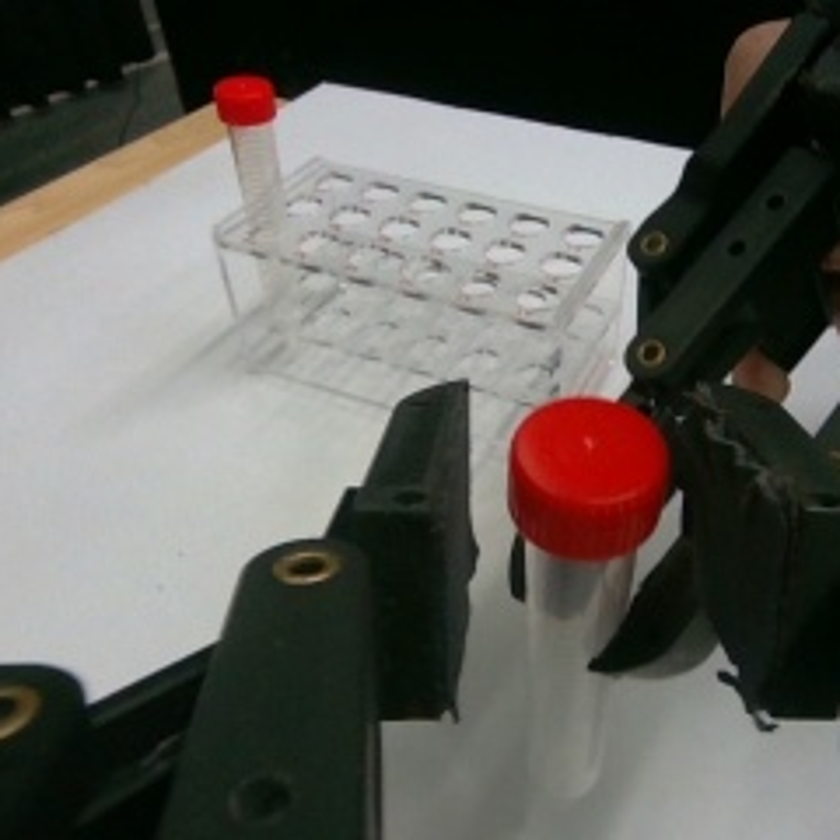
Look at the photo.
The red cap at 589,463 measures 2 cm across.
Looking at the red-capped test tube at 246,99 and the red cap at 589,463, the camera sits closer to the red cap.
